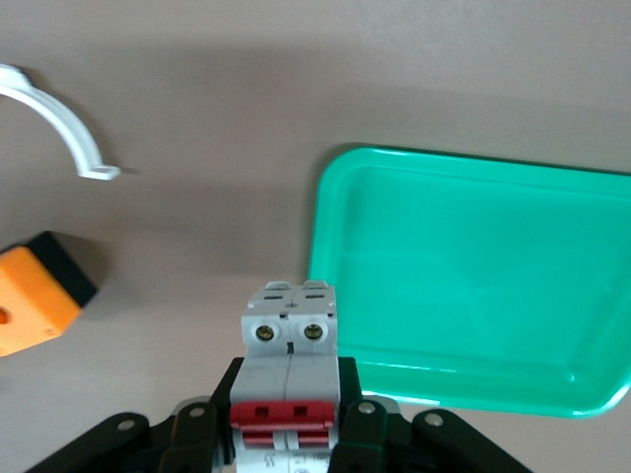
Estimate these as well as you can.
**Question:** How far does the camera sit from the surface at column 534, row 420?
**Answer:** 17.6 inches

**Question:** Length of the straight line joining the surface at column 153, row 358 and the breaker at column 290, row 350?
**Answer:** 13.4 inches

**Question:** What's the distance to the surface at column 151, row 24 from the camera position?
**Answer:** 10.6 inches

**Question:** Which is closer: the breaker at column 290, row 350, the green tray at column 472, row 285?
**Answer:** the breaker

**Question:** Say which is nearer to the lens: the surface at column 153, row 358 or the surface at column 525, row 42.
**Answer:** the surface at column 525, row 42

